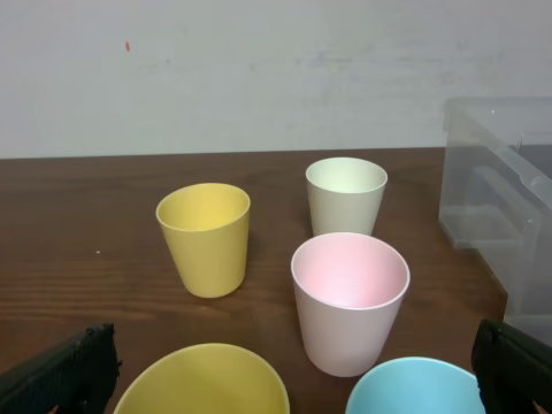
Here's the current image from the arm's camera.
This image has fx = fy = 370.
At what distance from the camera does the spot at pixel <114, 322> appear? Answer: 32.3 cm
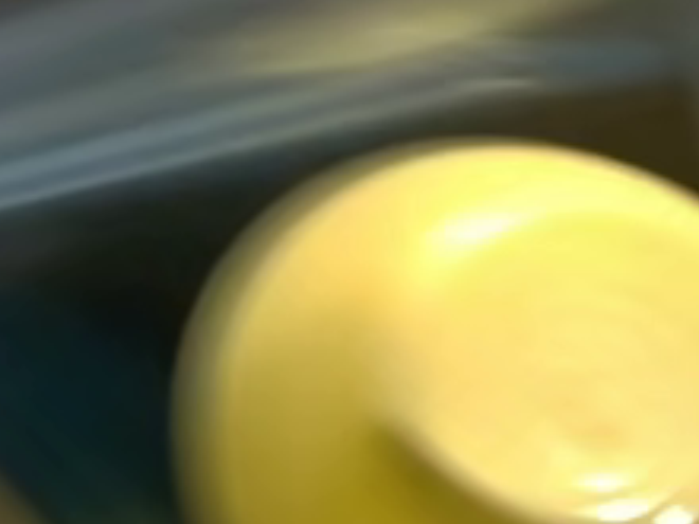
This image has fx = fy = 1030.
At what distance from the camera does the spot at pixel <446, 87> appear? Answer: 22.1 cm
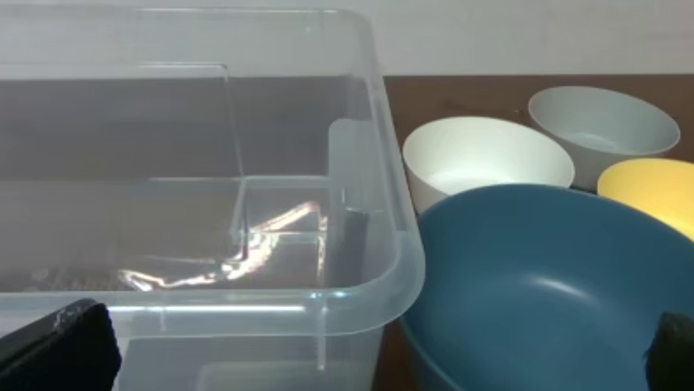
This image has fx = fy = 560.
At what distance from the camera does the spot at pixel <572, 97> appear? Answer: 49.1 cm
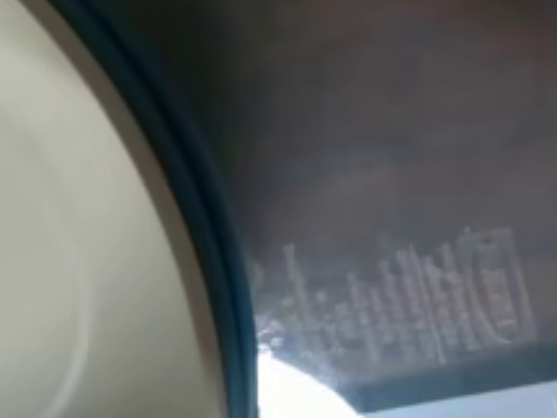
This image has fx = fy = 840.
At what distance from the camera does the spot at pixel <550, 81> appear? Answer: 18.6 cm
